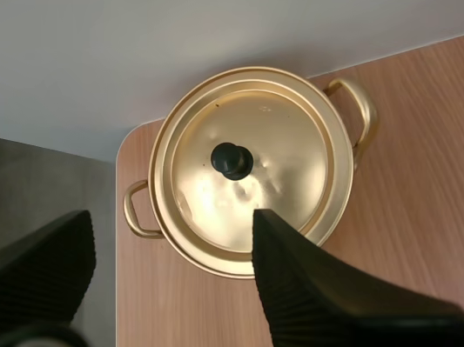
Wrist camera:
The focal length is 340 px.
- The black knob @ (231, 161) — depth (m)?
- Approx. 0.25m.
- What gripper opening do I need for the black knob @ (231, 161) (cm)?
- Approx. 3cm.
